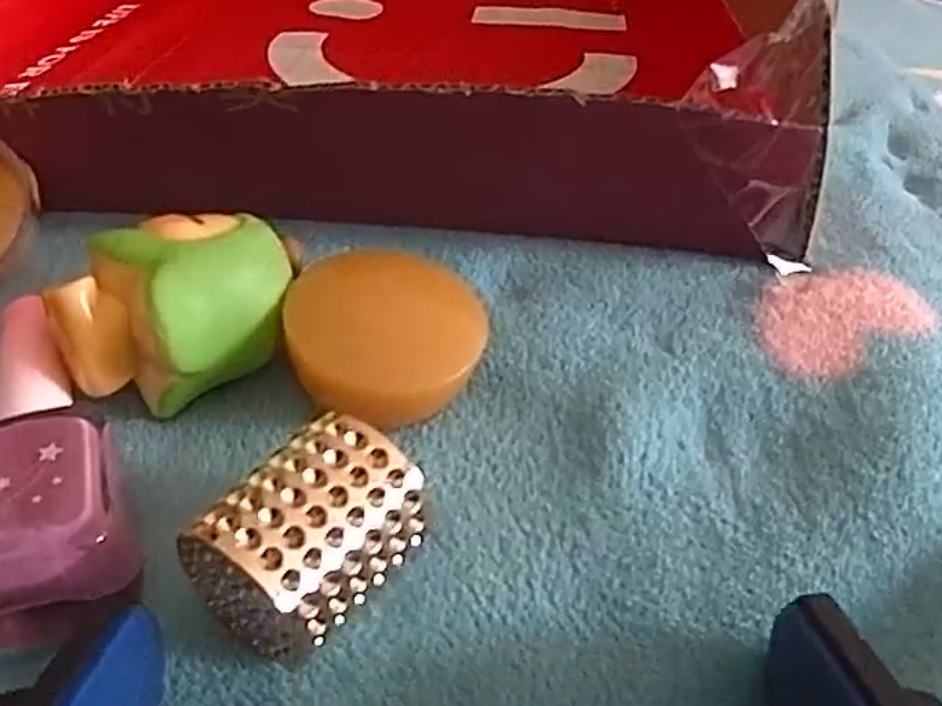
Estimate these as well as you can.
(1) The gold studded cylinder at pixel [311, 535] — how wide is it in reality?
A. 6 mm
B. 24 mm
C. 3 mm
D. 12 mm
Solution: B
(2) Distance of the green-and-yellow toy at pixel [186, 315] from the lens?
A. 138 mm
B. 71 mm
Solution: A
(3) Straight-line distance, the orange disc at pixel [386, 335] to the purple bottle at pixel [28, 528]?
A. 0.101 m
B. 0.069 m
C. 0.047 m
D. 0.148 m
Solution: B
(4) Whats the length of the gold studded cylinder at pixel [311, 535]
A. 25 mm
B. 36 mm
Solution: B
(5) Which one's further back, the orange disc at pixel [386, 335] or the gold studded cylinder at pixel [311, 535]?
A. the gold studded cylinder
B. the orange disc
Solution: B
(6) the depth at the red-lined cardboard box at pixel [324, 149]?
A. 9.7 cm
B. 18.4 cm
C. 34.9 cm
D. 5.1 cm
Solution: B
